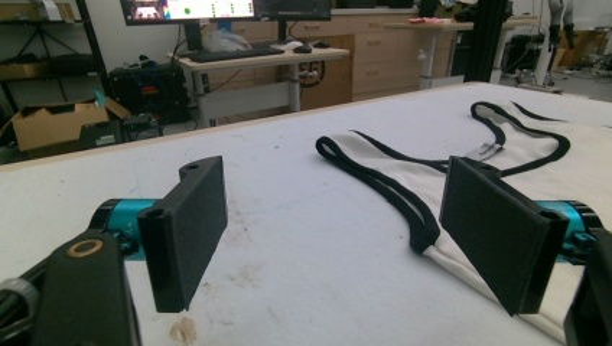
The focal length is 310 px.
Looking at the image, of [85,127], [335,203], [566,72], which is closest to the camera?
[335,203]

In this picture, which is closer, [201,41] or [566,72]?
[201,41]

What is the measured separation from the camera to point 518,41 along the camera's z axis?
2872mm

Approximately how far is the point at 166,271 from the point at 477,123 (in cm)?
45.0

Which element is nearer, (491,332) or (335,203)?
(491,332)

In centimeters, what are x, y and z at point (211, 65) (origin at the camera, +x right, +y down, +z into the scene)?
(-39.7, -45.6, 133.2)

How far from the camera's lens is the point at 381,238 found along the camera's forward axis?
0.680 feet

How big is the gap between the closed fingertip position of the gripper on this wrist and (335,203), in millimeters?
136

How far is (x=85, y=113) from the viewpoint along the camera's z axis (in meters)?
1.74

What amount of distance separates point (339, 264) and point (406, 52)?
2512 millimetres

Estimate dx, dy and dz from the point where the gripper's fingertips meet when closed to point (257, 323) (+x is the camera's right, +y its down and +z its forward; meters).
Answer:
(-0.034, 0.067, 0.039)

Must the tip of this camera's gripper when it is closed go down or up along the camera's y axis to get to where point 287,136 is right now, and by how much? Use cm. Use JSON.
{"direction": "up", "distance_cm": 5.1}

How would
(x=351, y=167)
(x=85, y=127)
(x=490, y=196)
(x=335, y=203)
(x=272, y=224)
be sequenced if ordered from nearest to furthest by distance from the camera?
(x=490, y=196)
(x=272, y=224)
(x=335, y=203)
(x=351, y=167)
(x=85, y=127)

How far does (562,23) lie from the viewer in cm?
237.3

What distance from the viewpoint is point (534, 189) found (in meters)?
0.26

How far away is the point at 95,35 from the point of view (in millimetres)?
2254

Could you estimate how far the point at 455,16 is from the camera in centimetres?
217.4

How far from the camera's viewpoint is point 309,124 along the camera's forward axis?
421mm

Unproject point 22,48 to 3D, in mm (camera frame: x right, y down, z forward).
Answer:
(-2110, -927, 2324)

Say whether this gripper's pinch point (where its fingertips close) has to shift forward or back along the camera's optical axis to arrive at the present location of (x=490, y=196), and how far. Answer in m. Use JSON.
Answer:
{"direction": "back", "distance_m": 0.030}

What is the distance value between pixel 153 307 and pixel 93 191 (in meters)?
0.17

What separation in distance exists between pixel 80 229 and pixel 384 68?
7.881ft

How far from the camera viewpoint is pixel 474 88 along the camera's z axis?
616 millimetres

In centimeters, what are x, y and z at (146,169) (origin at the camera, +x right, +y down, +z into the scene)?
(-15.8, -0.3, 31.1)

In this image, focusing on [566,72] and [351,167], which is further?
[566,72]

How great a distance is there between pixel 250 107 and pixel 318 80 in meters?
0.52
